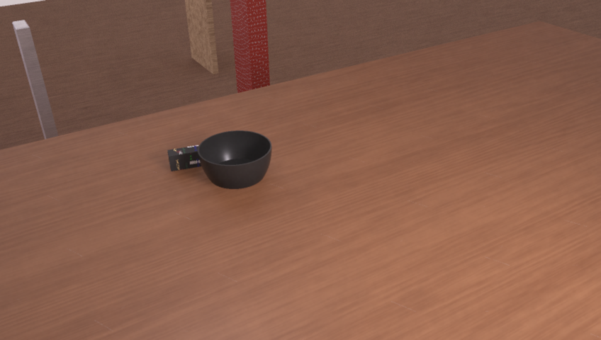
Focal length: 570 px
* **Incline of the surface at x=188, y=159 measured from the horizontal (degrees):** 90
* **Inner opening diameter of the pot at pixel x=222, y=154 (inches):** 5
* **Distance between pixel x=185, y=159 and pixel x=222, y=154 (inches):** 3
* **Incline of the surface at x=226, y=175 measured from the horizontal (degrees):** 80
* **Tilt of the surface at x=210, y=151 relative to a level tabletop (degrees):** 77
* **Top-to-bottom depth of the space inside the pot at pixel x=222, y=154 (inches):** 2
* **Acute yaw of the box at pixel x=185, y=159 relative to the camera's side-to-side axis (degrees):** 17
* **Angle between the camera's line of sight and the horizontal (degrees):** 31
